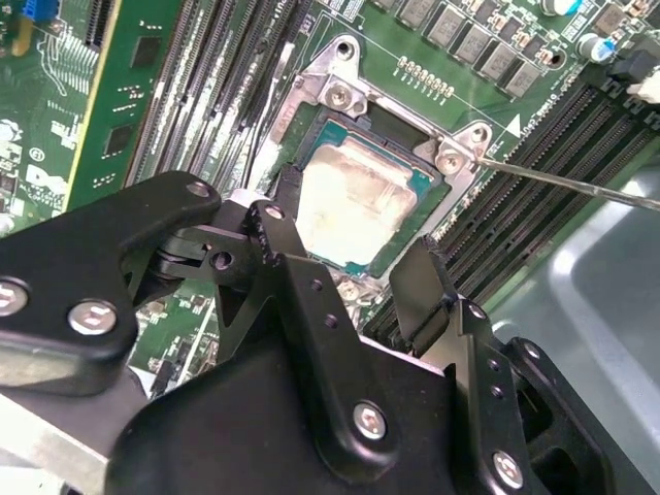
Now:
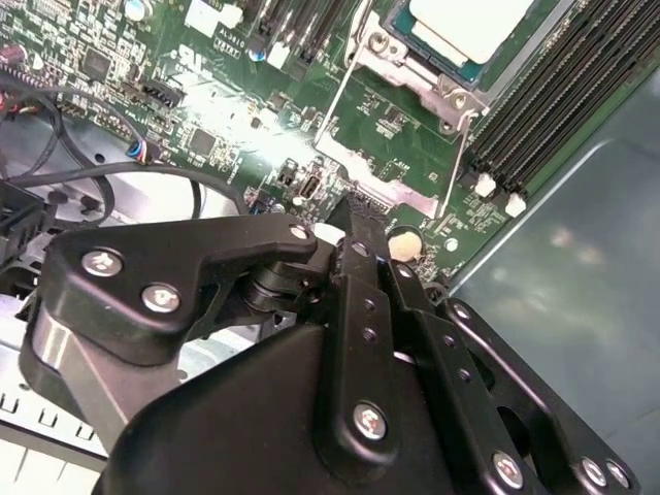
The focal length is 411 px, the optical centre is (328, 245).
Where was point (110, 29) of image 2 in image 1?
out of view
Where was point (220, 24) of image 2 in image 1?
hidden
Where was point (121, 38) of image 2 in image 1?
out of view
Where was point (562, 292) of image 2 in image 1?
hidden
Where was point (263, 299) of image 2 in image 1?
moved
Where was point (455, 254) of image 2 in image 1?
hidden
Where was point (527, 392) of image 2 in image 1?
on the gripper
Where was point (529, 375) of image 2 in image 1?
on the gripper
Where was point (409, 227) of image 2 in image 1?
hidden
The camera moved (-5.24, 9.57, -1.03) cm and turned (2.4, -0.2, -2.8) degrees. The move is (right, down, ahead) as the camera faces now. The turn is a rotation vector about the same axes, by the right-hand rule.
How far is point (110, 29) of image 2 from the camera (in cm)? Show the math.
In image 1: out of view, so can't triangulate
Depth by eye: about 18.4 cm
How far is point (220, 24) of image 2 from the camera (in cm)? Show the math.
In image 1: hidden, so can't triangulate
Depth by eye: about 18.2 cm
